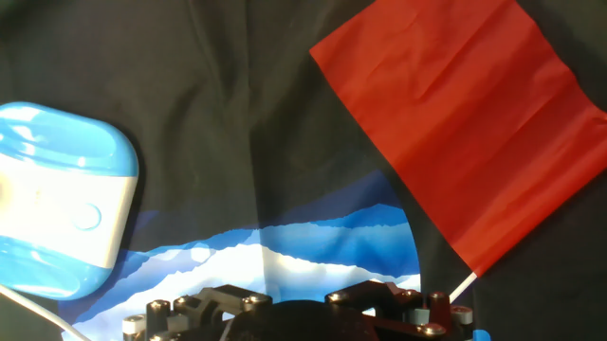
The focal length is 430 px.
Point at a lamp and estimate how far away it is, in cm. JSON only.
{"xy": [57, 205], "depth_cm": 38.6}
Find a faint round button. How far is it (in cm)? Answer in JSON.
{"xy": [85, 217], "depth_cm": 38.9}
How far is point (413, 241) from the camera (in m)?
0.42
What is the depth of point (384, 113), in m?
0.42
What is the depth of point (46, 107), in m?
0.41
